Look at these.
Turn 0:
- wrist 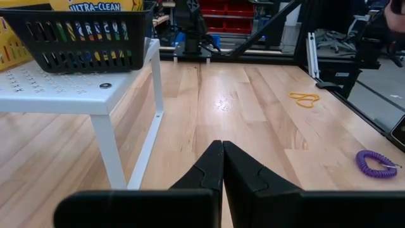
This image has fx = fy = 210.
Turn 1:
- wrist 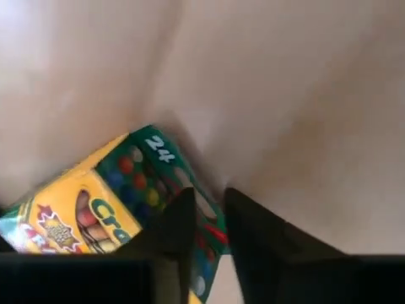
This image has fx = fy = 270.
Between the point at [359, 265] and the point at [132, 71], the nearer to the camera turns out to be the point at [359, 265].
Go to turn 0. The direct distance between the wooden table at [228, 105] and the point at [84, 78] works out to twelve inches.
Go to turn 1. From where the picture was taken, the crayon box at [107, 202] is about three inches away.
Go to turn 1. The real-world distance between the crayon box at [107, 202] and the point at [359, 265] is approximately three inches.
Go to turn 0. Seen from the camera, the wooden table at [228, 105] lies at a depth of seventeen inches.
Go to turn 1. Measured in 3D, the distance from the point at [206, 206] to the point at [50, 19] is three inches.
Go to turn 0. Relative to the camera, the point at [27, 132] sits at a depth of thirteen inches.
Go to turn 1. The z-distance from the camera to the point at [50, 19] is four inches.
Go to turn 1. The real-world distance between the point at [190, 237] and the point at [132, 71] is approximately two inches.
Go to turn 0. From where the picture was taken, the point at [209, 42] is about twenty-seven inches away.
